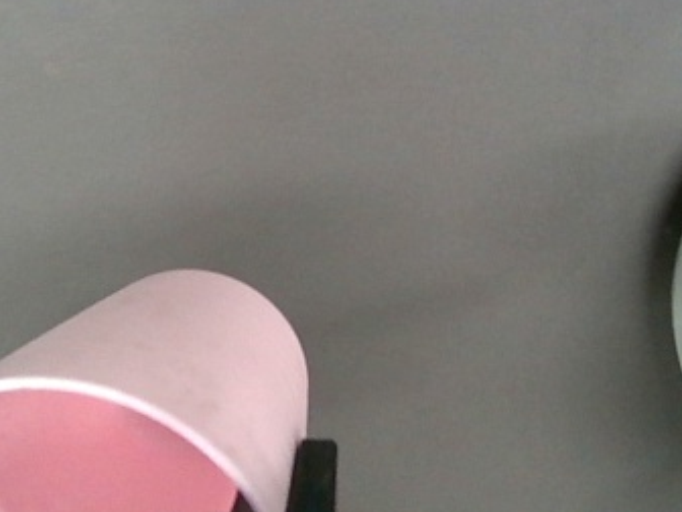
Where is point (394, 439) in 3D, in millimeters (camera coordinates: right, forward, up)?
(30, 441, -101)

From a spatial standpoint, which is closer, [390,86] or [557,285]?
[390,86]

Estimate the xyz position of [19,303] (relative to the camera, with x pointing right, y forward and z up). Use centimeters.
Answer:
(-17.0, 41.2, -2.5)

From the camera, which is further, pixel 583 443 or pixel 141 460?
pixel 583 443

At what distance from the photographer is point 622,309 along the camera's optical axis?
0.413 metres

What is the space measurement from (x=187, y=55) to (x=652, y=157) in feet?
0.755

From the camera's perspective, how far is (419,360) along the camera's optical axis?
42.3 cm

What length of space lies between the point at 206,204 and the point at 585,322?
206 millimetres

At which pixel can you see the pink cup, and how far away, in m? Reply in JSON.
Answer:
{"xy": [90, 431], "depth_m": 0.211}

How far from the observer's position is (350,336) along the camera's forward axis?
0.418 meters

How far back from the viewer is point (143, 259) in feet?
1.322

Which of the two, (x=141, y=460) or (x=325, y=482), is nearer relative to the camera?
(x=325, y=482)

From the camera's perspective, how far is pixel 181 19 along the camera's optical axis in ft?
1.182

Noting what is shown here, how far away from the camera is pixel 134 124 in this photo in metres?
0.378

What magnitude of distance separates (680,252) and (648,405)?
0.331ft

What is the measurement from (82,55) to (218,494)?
0.781ft

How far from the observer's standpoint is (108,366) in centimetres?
14.8

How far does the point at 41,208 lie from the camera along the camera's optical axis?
1.289 feet
